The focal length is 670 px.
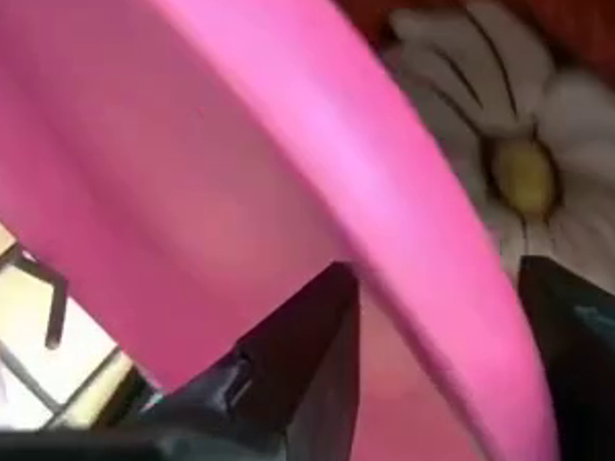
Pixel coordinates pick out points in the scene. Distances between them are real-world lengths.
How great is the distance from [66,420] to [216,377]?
0.249 meters

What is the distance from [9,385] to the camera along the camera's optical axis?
263 millimetres

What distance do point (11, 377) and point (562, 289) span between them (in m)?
0.233

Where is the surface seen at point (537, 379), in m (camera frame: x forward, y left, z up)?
(0.081, -0.028, -0.018)

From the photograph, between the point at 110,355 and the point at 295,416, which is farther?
the point at 110,355

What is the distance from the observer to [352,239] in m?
0.070

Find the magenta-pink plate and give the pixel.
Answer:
(142, 99)

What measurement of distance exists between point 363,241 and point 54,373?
0.240 metres

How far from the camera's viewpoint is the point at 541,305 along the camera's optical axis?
0.295 ft

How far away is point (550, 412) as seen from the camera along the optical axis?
3.23 inches

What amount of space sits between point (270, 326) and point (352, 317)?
15mm

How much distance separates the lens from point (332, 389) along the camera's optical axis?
7.9cm

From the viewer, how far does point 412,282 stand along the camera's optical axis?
7.2 centimetres

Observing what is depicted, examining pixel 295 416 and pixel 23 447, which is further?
pixel 295 416

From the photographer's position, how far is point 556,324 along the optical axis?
0.085 metres

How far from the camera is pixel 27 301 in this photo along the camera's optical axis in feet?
0.835

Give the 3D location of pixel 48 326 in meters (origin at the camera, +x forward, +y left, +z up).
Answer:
(0.266, 0.098, -0.036)
